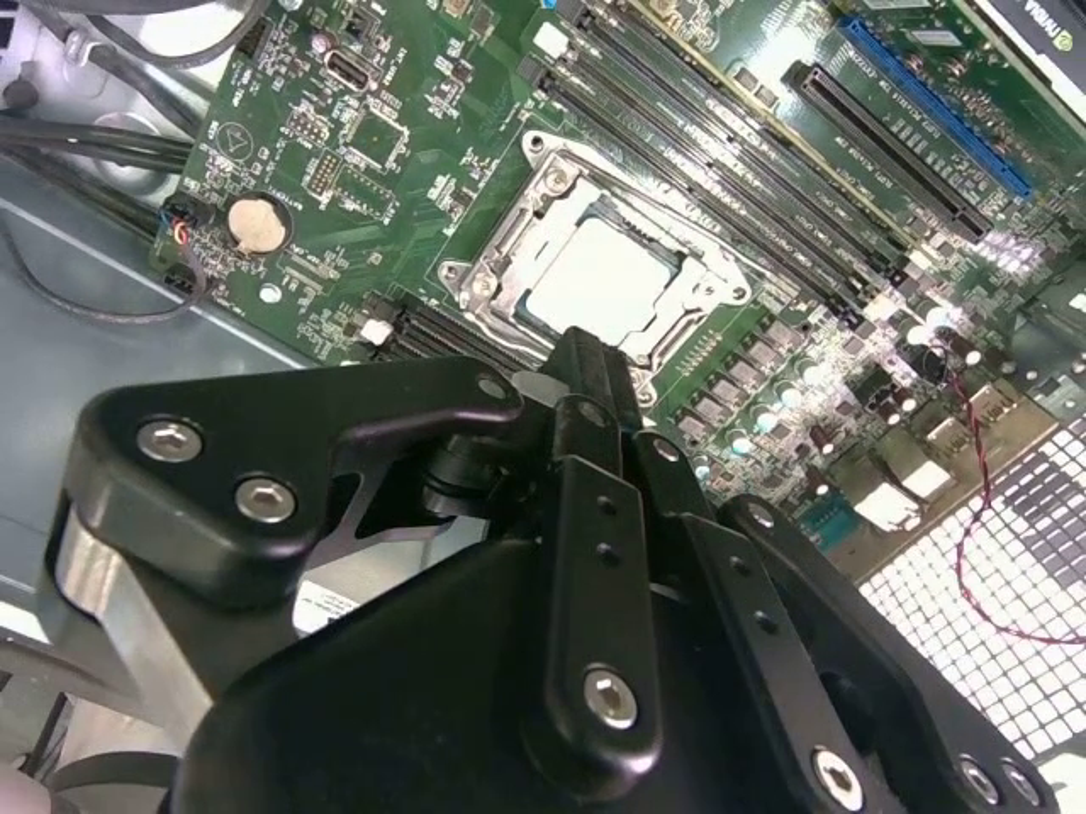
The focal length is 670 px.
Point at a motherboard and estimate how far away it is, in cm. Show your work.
Location: (805, 204)
Endpoints: (247, 38), (1015, 317)
Apparent span = sqrt((1015 - 247)^2 + (317 - 38)^2) = 817 px
Actual span: about 30.2 cm
Distance = focal length * actual span / apparent span = 670 * 30.2 / 817 = 24.8 cm
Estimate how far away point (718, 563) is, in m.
0.090
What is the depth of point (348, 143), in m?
0.233
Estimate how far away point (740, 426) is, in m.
0.291
